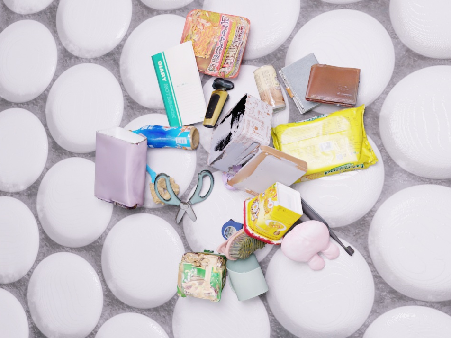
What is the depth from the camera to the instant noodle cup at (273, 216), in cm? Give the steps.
Opposite edges: (276, 182), (276, 244)
Actual size across the view ≈ 15.1 cm
Size in the image = 244 − 182 = 62 px
Focal length ≈ 430 px
Distance = focal length × actual size ÷ size in the image = 430 × 15.1 ÷ 62 = 104.7 cm
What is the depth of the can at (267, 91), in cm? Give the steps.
Opposite edges: (262, 66), (276, 111)
Actual size across the view ≈ 12.4 cm
Size in the image = √((276 − 262)² + (111 − 66)²) = 47 px
Distance = focal length × actual size ÷ size in the image = 430 × 12.4 ÷ 47 = 113.4 cm
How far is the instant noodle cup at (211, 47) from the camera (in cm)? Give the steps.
Opposite edges: (181, 35), (244, 50)
Actual size across the view ≈ 17.4 cm
Size in the image = √((244 − 181)² + (50 − 35)²) = 65 px
Distance = focal length × actual size ÷ size in the image = 430 × 17.4 ÷ 65 = 115.1 cm
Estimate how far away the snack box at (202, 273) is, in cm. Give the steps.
Opposite edges: (204, 251), (204, 299)
Actual size across the view ≈ 12.4 cm
Size in the image = 299 − 251 = 48 px
Distance = focal length × actual size ÷ size in the image = 430 × 12.4 ÷ 48 = 111.1 cm
